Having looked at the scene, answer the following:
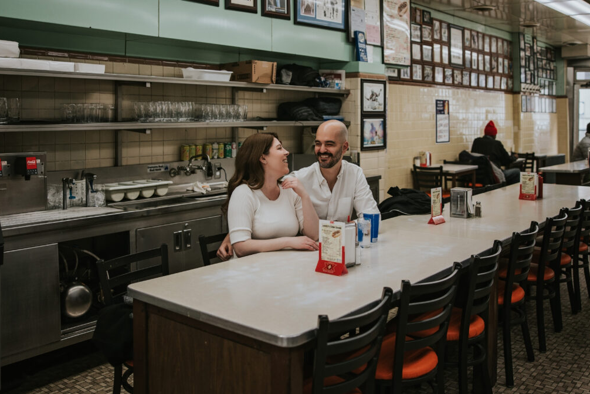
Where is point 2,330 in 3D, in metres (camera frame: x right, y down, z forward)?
(-1.86, 0.85, 3.60)

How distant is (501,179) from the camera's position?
9401mm

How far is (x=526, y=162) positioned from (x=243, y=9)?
8.07 m

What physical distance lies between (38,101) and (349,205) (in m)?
2.60

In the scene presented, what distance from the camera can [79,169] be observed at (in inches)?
187

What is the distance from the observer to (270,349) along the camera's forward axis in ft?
6.69

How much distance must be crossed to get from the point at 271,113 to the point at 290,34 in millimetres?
937

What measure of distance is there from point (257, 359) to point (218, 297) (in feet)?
1.33

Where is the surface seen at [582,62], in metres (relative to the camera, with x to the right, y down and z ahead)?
(7.80, -3.64, 15.39)

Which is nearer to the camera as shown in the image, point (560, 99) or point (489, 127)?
point (489, 127)

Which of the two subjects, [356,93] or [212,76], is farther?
[356,93]

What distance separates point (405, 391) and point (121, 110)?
3321 millimetres

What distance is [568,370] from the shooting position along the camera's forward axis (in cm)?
379

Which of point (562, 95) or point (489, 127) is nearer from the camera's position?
point (489, 127)

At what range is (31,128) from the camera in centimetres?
399

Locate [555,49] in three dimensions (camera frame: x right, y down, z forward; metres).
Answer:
(6.82, -3.86, 14.88)

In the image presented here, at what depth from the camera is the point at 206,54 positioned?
5803 millimetres

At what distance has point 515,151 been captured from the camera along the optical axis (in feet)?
42.1

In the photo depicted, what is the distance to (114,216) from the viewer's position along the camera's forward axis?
13.6ft

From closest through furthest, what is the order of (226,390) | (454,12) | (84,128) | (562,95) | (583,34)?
1. (226,390)
2. (84,128)
3. (454,12)
4. (583,34)
5. (562,95)

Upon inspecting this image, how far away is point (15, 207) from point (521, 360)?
3707 millimetres

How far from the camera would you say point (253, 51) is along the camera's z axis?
6.13 m

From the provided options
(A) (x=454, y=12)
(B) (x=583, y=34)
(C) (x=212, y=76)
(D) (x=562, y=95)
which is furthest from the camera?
(D) (x=562, y=95)
